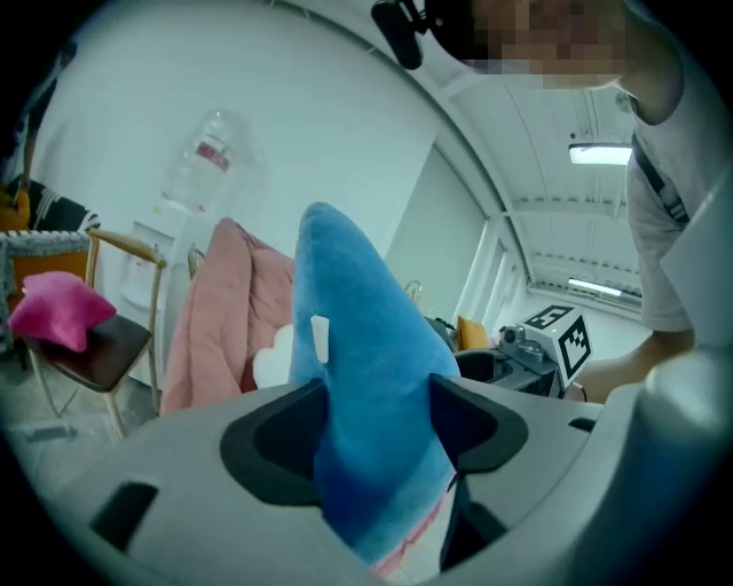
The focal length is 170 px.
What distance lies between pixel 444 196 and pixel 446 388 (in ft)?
6.635

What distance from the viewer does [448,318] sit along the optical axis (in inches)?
84.75

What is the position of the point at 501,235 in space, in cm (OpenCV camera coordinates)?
(206.7, -94.9, 235.7)

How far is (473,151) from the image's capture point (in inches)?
58.71

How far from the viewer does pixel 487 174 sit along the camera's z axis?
169.2cm

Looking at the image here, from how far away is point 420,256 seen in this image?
1.586 m

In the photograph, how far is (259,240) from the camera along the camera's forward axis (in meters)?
0.464

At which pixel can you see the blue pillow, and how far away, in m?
[355, 367], 0.096 m

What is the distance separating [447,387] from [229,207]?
3.566ft

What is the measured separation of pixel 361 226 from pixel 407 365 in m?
1.118

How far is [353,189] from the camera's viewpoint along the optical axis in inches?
39.39

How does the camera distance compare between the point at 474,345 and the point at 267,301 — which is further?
the point at 474,345

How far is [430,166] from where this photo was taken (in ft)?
4.683

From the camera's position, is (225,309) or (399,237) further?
(399,237)

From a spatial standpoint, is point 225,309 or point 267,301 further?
point 267,301

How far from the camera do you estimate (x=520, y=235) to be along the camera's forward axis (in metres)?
2.307

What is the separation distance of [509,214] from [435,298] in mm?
1816

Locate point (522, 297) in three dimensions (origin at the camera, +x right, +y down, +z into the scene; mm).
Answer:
(3703, 83, 3512)
